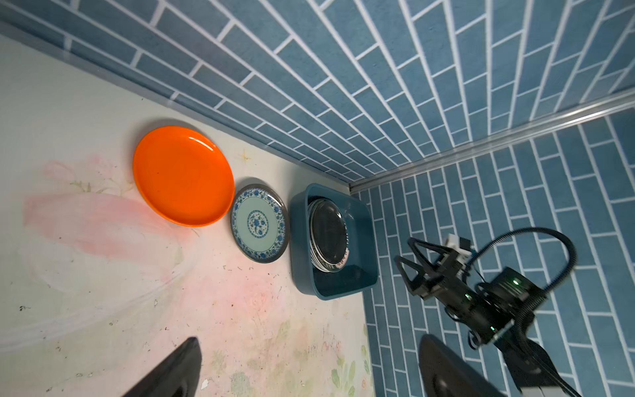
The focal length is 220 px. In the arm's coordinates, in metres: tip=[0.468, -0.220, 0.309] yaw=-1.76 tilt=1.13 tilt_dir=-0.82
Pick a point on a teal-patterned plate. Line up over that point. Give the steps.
Teal-patterned plate: pixel (258, 222)
Where the gripper would land: (113, 321)
Offset right in the image ≈ 0.193 m
Offset up in the image ≈ 0.163 m
Image right, in the arm's axes = (cos(yaw), sin(yaw)) = (cos(-1.76), sin(-1.76)) = (-0.188, -0.982)
Image up, in the arm's axes = (-sin(yaw), cos(yaw)) = (0.982, -0.188)
Move = offset right · image right + offset up · image up = 0.193 · (-0.188, -0.982) + 0.163 · (0.982, -0.188) = (0.124, -0.220) m
Target = tip + move = (0.468, -0.220) + (0.124, -0.220) = (0.592, -0.440) m
Distance to move = √(0.124² + (-0.220)²) = 0.253 m
Lined up before the move (within 0.02 m)? 0.253 ≥ 0.02, so no
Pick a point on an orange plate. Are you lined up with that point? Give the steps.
Orange plate: pixel (182, 175)
Where the gripper would land: (113, 321)
Offset right in the image ≈ 0.038 m
Offset up in the image ≈ 0.196 m
Image right, in the arm's axes = (cos(yaw), sin(yaw)) = (cos(-1.76), sin(-1.76)) = (-0.188, -0.982)
Image up, in the arm's axes = (-sin(yaw), cos(yaw)) = (0.982, -0.188)
Move = offset right · image right + offset up · image up = 0.038 · (-0.188, -0.982) + 0.196 · (0.982, -0.188) = (0.185, -0.074) m
Target = tip + move = (0.468, -0.220) + (0.185, -0.074) = (0.653, -0.294) m
Distance to move = √(0.185² + (-0.074)²) = 0.199 m
Lined up (within 0.02 m)? 0.199 ≥ 0.02, so no
